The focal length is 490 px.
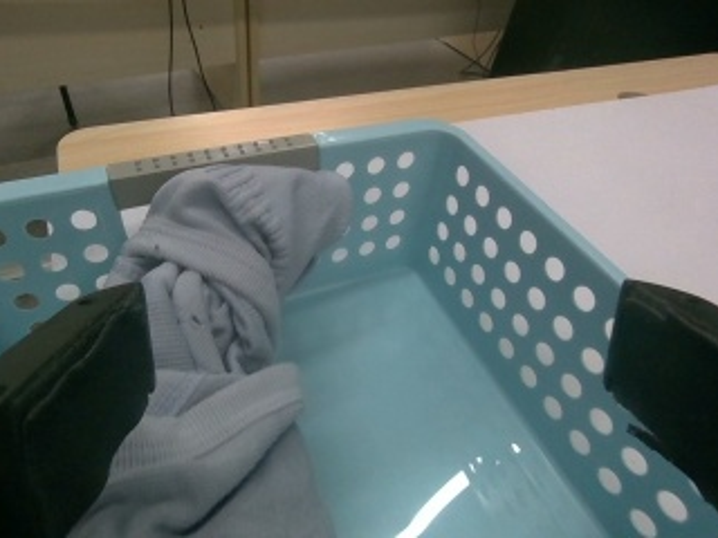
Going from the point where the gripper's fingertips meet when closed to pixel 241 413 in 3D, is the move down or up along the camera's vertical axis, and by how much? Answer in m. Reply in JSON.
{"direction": "down", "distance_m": 0.031}

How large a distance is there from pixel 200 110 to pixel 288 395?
145.7 cm

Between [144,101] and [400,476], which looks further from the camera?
[144,101]

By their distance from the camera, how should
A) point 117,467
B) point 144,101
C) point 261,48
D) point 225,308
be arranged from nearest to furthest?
point 117,467 < point 225,308 < point 261,48 < point 144,101

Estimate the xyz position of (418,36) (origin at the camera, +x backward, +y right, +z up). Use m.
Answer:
(-1.620, 0.194, 0.768)

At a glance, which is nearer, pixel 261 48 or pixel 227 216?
pixel 227 216

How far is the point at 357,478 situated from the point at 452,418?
49 millimetres

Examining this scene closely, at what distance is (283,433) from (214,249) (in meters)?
0.065

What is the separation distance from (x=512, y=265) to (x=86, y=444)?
6.53 inches

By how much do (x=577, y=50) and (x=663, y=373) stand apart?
1.543 meters

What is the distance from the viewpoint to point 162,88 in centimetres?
159.8

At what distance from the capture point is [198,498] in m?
0.112

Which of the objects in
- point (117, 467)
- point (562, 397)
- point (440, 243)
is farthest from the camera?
point (440, 243)

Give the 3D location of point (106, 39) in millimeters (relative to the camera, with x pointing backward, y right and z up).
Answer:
(-1146, -617, 562)

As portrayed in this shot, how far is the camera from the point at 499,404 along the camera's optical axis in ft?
0.703

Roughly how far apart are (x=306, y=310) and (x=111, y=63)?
4.107ft

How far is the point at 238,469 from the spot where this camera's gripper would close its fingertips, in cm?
5.3

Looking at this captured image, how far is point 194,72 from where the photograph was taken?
4.998ft

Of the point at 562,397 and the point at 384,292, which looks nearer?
the point at 562,397

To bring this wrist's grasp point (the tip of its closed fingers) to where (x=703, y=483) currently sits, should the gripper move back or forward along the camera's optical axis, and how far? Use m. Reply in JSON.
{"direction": "back", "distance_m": 0.040}

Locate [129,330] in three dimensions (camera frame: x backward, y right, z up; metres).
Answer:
(-0.078, -0.038, -0.010)

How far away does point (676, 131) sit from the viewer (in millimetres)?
431

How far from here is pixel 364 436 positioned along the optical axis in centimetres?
19.7

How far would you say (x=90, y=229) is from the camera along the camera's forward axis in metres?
0.172

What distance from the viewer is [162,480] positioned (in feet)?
0.356

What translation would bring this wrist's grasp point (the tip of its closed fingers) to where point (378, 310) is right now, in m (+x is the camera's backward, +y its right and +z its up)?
(-0.129, 0.006, -0.013)

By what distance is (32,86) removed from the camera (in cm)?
114.0
